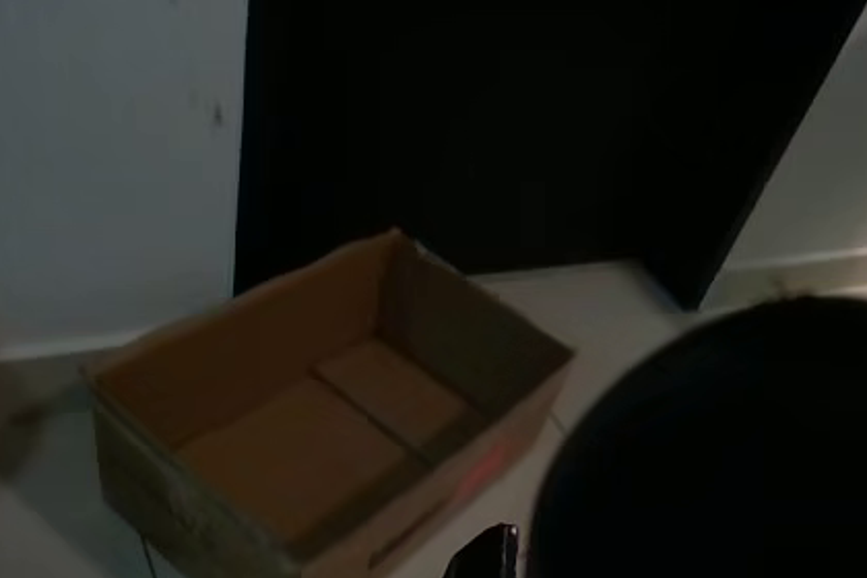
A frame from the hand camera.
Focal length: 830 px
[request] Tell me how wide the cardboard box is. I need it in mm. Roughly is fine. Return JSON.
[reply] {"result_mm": 335}
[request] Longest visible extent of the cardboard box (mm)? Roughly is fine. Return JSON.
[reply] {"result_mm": 481}
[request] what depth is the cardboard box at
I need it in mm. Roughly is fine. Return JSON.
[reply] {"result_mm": 1138}
